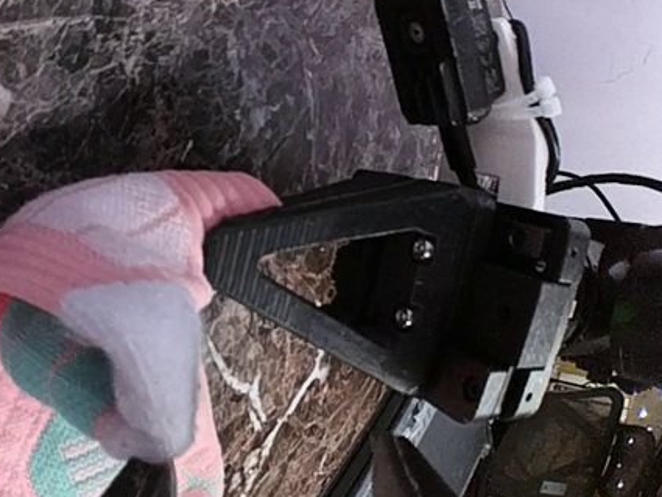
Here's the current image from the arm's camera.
remaining TCP advance to the pink cloth at pixel (x=105, y=253)?
A) 35 mm
B) 22 mm
Answer:
A
what's the in-plane offset to the pink cloth at pixel (x=105, y=253) from the tool tip's line
A) right: 37 mm, then up: 26 mm
B) right: 37 mm, then down: 26 mm
C) left: 37 mm, then down: 26 mm
D) left: 37 mm, then up: 26 mm
Answer:
D
